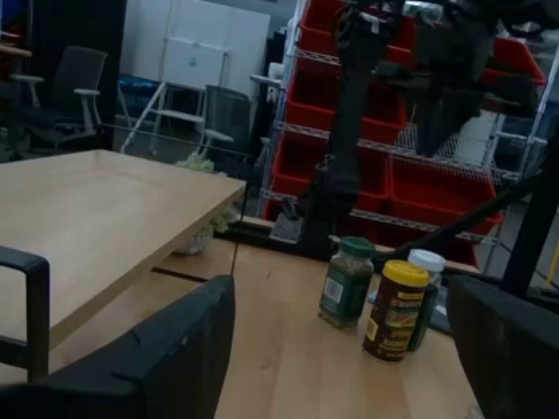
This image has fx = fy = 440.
The range from the camera to the point at (496,317) is 0.08 m.
The distance from the point at (161,68) to the point at (481,382) is 4.89 m.
Along the camera's viewing axis, the point at (409,309) is 0.45 m out.
The direct distance between the point at (156,201) and the point at (141,56) works out to 4.64 m.
From the viewpoint of this photo, the point at (42,289) is 0.16 m away.
